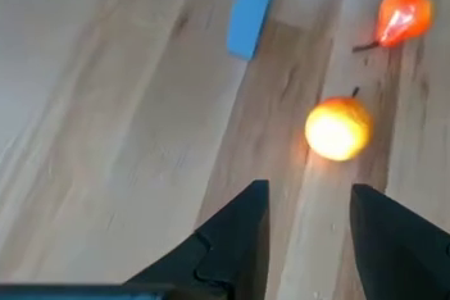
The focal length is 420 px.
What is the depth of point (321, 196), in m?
0.207
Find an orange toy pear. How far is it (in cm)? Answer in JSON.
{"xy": [405, 9], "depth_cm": 23.4}
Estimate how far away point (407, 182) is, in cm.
22.1
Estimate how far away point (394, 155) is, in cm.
22.6
